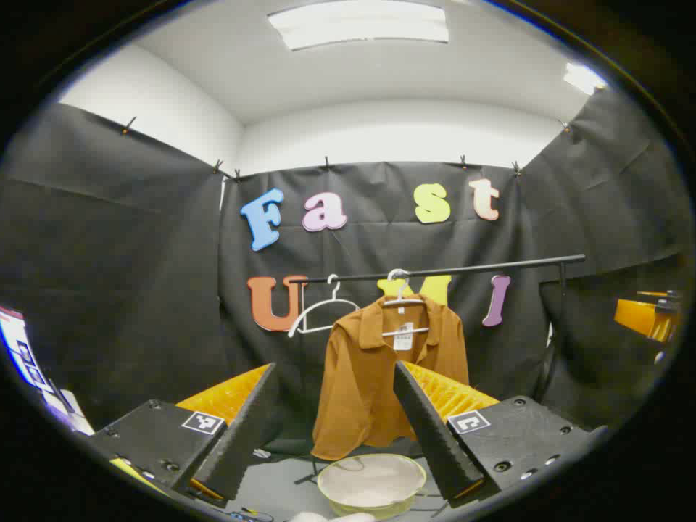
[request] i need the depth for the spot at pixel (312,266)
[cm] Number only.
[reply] 103.7
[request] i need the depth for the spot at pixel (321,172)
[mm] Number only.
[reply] 1095
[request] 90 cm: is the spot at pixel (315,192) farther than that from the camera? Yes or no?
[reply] yes
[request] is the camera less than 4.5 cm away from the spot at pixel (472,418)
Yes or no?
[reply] no
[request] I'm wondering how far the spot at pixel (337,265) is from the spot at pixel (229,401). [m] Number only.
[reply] 0.937
